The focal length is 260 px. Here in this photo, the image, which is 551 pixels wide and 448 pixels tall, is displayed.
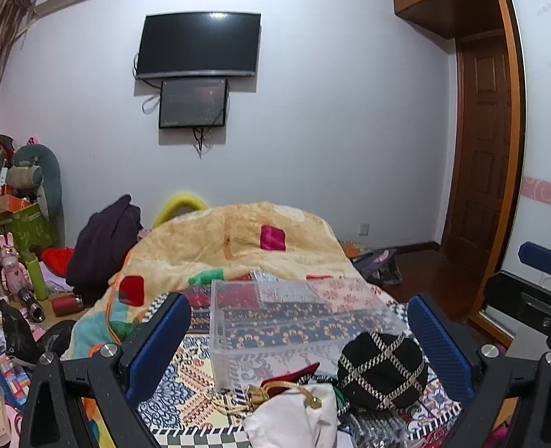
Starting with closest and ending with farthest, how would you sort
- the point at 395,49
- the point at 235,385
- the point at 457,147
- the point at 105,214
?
the point at 235,385, the point at 105,214, the point at 395,49, the point at 457,147

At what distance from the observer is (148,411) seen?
0.724 feet

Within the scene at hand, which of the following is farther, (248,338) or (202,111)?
(202,111)

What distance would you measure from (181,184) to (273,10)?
4.257ft

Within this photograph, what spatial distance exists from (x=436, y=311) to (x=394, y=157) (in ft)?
6.57

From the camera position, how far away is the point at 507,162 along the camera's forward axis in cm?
129.3

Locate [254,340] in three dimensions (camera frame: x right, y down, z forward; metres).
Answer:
(-0.036, 0.179, 0.376)

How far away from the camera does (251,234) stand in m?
0.83

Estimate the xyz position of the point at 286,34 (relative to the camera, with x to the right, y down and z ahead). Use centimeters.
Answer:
(4.2, -122.9, 137.0)

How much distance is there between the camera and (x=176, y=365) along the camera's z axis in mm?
305

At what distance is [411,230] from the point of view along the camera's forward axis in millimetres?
2081

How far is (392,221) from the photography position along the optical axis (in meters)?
1.99

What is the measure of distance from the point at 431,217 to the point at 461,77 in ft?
4.49

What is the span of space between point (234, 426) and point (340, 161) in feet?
5.62

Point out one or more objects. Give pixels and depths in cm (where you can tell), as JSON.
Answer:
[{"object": "black cap", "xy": [380, 371], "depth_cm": 23.5}, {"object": "white pouch", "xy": [295, 431], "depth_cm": 18.1}, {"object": "clear plastic box", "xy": [295, 320]}]

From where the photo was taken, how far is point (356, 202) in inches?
73.00

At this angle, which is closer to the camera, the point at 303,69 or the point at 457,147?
the point at 303,69

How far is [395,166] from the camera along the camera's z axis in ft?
6.05
